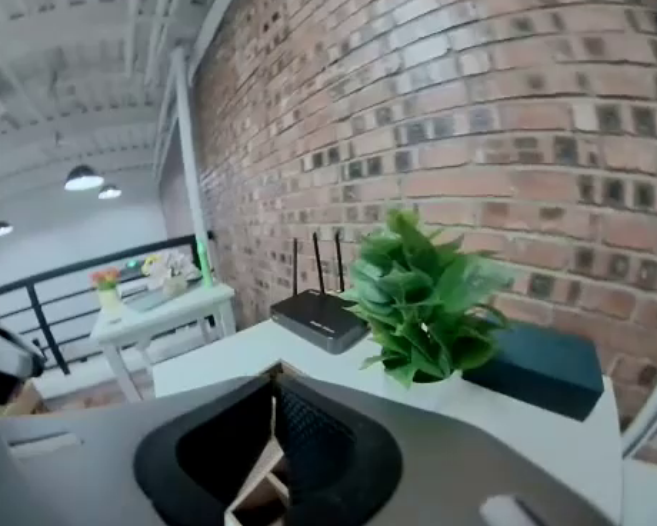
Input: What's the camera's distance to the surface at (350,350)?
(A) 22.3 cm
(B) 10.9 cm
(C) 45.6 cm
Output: C
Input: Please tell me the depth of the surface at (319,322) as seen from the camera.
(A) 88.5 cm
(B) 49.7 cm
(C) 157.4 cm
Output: B
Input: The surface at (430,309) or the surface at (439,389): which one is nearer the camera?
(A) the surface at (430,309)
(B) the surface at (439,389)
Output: A
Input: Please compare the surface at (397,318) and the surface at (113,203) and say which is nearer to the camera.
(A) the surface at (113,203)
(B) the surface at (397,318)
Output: B
